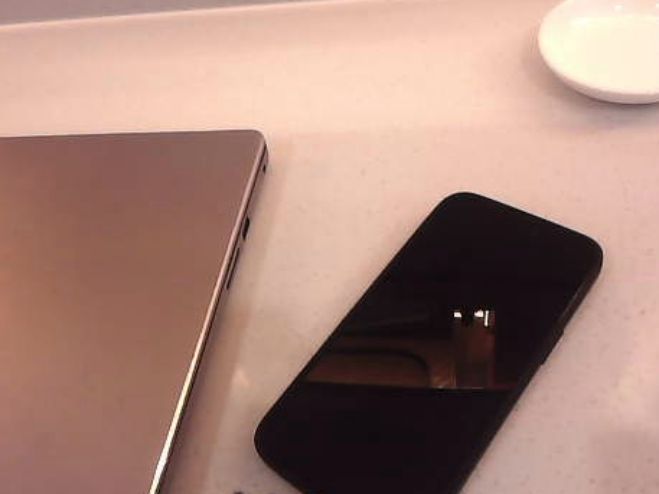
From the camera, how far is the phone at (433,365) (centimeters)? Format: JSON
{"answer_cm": 27.2}
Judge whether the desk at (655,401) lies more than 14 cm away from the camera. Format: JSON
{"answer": true}
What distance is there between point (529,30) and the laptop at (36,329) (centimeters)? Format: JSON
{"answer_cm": 33.7}
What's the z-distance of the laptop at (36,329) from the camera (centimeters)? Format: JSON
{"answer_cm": 30.5}
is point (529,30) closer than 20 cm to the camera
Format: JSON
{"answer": false}
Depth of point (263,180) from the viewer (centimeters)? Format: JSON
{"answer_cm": 37.0}
